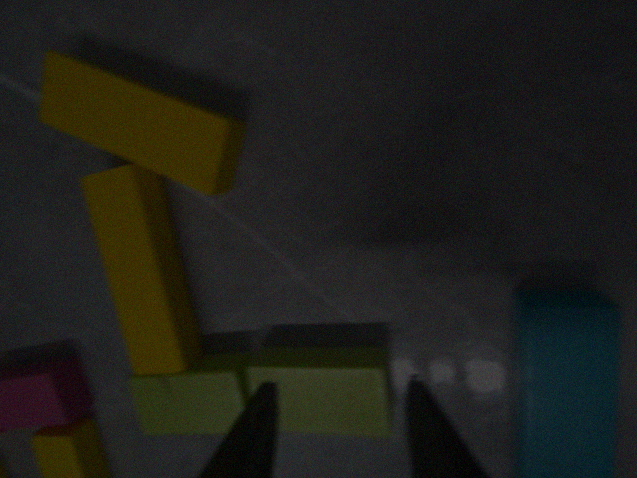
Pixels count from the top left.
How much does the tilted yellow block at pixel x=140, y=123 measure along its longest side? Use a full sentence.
At its longest, the tilted yellow block at pixel x=140, y=123 measures roughly 94 millimetres.
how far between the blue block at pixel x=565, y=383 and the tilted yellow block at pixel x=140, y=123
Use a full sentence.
Taking depth into account, the blue block at pixel x=565, y=383 and the tilted yellow block at pixel x=140, y=123 are 188 millimetres apart.
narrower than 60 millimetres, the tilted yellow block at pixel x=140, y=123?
yes
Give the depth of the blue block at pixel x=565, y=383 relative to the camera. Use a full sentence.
The camera is separated from the blue block at pixel x=565, y=383 by 111 millimetres.
